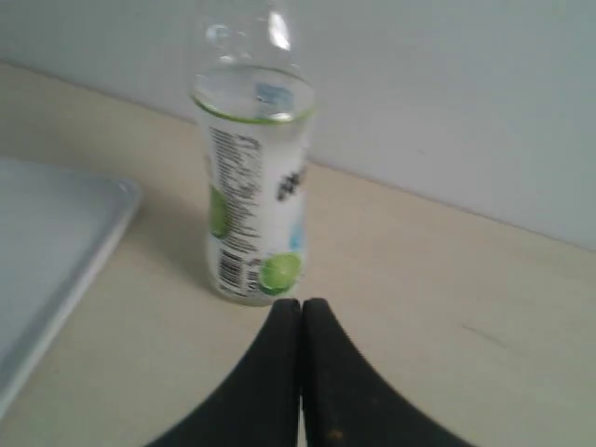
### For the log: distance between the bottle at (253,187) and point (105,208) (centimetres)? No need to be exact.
~19 centimetres

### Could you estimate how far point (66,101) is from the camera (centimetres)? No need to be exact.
About 53 centimetres from the camera.

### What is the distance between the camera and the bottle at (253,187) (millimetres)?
257 millimetres.

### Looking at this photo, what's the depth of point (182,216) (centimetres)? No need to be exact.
Looks like 39 centimetres.

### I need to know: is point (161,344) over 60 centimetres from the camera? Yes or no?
no

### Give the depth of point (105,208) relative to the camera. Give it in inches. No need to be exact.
Maybe 15 inches.

